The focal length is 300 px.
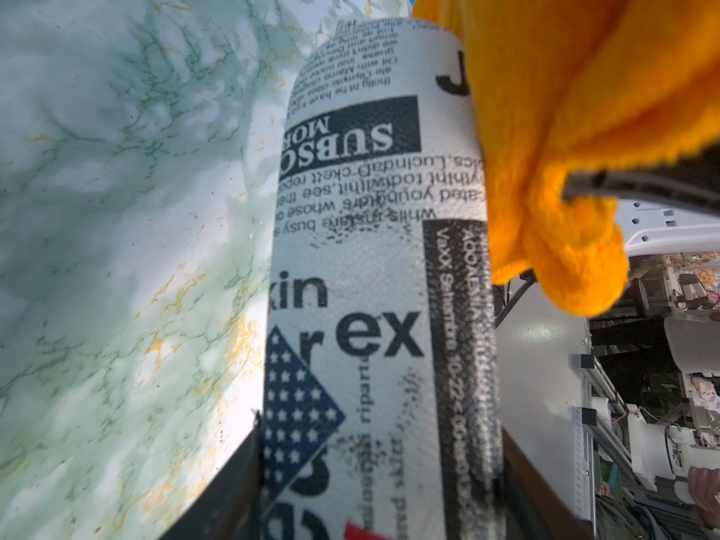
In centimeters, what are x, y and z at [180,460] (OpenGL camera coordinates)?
(-10.3, -10.2, -18.4)

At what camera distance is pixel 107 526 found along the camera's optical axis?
16.1cm

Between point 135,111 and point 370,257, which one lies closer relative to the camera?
point 370,257

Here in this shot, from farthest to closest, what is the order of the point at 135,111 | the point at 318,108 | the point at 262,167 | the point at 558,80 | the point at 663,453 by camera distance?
the point at 663,453 > the point at 262,167 > the point at 135,111 > the point at 318,108 > the point at 558,80

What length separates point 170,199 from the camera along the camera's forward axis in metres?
0.200

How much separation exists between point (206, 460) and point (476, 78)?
230mm

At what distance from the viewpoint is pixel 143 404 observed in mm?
176

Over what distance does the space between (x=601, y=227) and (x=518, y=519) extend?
2.95 inches

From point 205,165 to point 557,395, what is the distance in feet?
2.275

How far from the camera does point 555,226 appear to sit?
0.279ft

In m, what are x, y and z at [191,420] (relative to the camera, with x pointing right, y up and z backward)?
(-0.101, -0.084, -0.190)

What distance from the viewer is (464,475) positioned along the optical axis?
0.232 ft

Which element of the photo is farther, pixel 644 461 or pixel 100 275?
pixel 644 461

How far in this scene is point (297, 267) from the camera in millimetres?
83

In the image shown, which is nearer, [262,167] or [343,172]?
[343,172]

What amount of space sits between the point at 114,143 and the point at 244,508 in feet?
0.671

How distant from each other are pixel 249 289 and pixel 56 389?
4.16 inches

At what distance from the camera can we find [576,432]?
628 mm

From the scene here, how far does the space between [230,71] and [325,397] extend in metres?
0.261

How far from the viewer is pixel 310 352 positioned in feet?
0.256

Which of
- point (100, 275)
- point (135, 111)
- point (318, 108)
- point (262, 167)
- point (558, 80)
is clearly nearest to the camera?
point (558, 80)

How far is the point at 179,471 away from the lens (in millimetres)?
183

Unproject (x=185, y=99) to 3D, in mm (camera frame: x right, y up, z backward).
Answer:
(-124, 115, -215)
